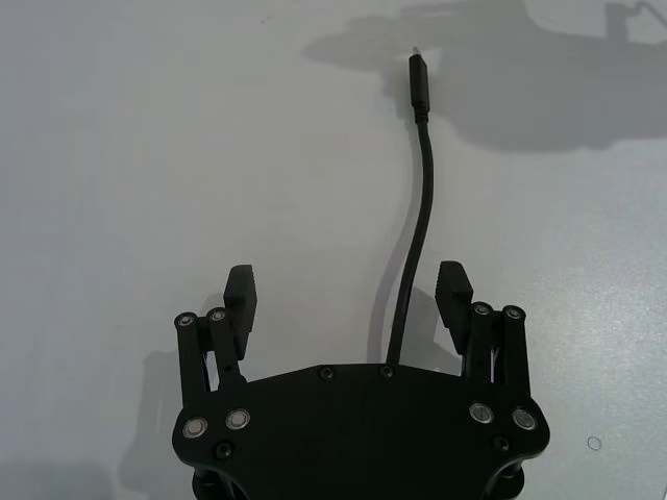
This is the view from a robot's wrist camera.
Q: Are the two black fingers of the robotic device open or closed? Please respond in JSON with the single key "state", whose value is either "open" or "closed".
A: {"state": "open"}
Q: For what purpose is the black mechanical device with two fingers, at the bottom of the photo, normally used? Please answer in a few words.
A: Grasping and holding objects
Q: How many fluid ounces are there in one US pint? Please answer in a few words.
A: 16 US fluid ounces
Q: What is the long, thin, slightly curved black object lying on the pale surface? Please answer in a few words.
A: A cable with a connector
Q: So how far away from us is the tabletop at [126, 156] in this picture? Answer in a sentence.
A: Its depth is about 210 mm.
